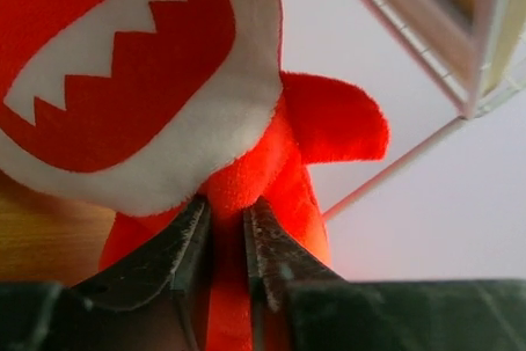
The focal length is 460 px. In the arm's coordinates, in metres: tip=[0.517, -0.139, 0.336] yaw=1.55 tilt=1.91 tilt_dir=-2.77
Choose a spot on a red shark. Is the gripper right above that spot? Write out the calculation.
Red shark: at (123, 52)
Where the gripper would land: (228, 201)
Error right in the image ≈ -0.055 m
Error up in the image ≈ -0.011 m (measured parallel to the ground, though from here the point appears above the landing spot)
Image right, in the arm's axes = (cos(yaw), sin(yaw)) = (cos(1.55), sin(1.55)) = (0.021, 1.000)
Image up, in the arm's axes = (-sin(yaw), cos(yaw)) = (-1.000, 0.021)
Move = error right * image right + error up * image up = -0.055 * (0.021, 1.000) + (-0.011) * (-1.000, 0.021) = (0.010, -0.055) m
Goal = tip + move = (0.517, -0.139) + (0.010, -0.055) = (0.527, -0.194) m
Distance to move = sqrt(0.010^2 + (-0.055)^2) = 0.056 m
Lined up (within 0.02 m)? 0.056 >= 0.02, so no
